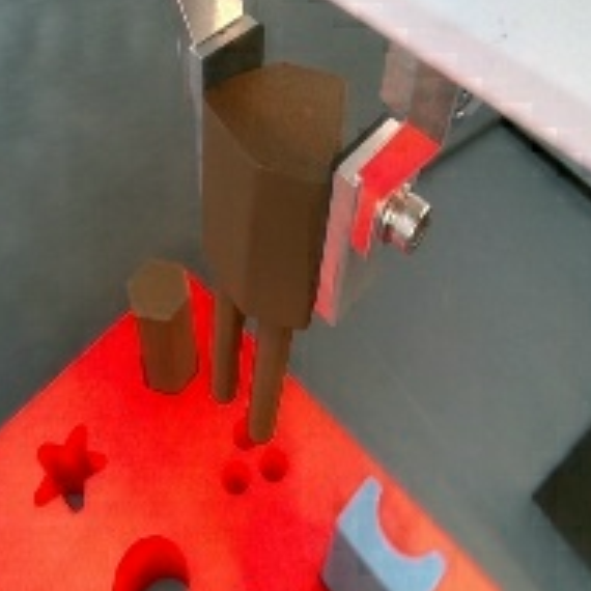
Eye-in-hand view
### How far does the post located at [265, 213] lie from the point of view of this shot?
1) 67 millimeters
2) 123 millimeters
2) 123 millimeters

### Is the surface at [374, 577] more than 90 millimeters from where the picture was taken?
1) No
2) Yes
2) Yes

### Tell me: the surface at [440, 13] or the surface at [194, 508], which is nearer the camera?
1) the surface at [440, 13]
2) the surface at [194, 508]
1) the surface at [440, 13]

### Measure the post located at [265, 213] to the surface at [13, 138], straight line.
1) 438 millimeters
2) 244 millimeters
2) 244 millimeters

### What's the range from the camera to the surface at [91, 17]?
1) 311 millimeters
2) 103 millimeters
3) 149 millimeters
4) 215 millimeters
1) 311 millimeters

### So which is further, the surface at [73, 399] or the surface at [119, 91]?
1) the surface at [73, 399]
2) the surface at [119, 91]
2) the surface at [119, 91]

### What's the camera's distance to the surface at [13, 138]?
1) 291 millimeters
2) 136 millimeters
1) 291 millimeters

